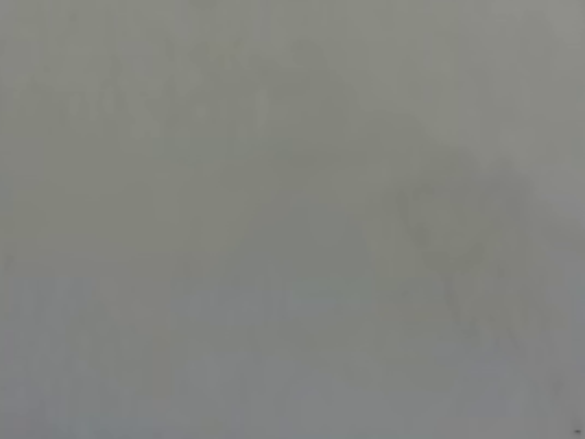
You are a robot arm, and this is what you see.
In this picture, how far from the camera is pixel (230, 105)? 429 mm
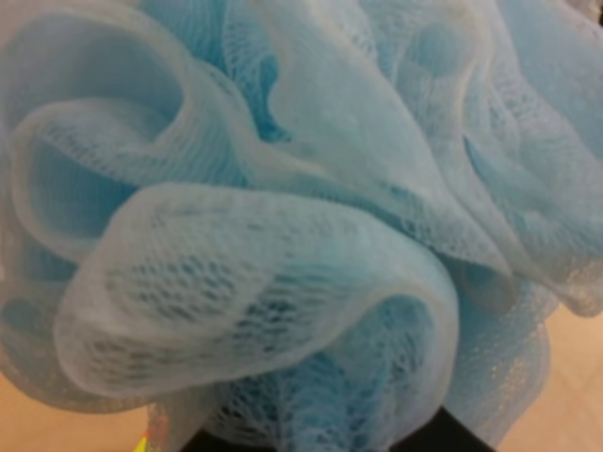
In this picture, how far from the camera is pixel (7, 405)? 420 mm
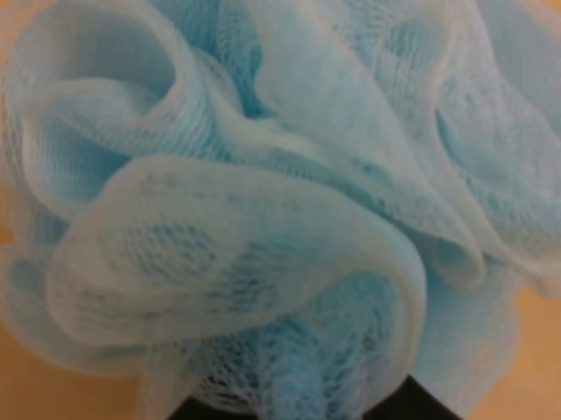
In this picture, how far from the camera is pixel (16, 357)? 195 mm
